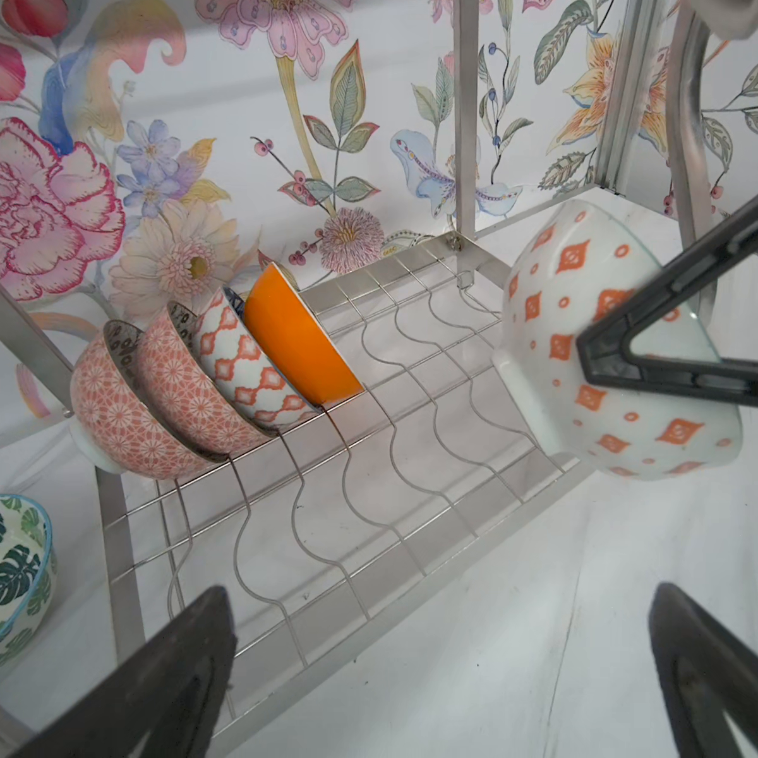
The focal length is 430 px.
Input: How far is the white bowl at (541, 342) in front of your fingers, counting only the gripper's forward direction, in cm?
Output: Roughly 6.5 cm ahead of the tips.
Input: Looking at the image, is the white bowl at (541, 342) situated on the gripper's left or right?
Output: From what I can see, right.
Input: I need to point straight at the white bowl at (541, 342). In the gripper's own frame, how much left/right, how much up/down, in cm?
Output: The gripper should go 3.2 cm to the right and 3.3 cm up.
